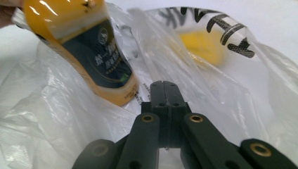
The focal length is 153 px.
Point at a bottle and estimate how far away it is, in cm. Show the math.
Position in the image: (95, 53)
Endpoints: (65, 58), (106, 11)
Apparent size = sqrt((106 - 65)^2 + (58 - 11)^2) = 62 px
True size: about 5.0 cm
Depth = focal length * true size / apparent size = 153 * 5.0 / 62 = 12.3 cm
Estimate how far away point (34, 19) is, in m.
0.10
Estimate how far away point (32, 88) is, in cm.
23.9
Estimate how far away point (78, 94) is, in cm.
20.9
